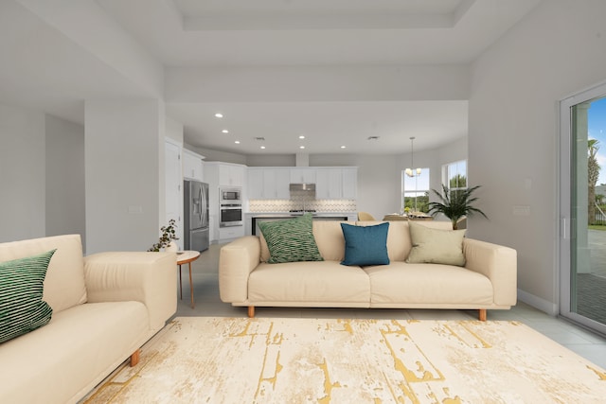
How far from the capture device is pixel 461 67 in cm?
374

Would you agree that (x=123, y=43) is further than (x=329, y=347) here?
Yes

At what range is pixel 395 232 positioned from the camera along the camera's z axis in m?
2.94

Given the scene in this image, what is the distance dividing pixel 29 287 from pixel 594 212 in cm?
385

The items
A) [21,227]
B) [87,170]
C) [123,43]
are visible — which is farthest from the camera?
[21,227]

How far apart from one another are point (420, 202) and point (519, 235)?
514 cm

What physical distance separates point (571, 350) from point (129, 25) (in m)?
4.83

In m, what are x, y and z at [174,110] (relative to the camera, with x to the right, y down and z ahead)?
(-1.96, -1.40, 4.12)

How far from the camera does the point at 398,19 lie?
297 cm

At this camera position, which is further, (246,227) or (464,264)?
(246,227)

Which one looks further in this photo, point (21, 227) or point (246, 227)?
point (246, 227)

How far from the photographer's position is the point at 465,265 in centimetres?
263

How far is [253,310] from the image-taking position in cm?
237

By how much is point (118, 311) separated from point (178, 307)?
48.4 inches

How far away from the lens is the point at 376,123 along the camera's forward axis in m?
5.01

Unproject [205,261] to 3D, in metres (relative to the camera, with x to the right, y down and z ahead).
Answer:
(-1.70, 1.04, 4.73)

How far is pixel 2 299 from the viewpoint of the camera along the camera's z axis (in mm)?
1181

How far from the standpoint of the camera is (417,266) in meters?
2.54

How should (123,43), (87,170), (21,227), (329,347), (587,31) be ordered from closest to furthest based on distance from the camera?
1. (329,347)
2. (587,31)
3. (123,43)
4. (87,170)
5. (21,227)

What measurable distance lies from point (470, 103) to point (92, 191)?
5.30 meters

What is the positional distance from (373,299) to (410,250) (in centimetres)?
82

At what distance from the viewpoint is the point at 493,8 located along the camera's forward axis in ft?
8.91

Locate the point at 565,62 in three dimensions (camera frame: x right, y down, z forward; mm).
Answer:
(2338, -1239, 2408)
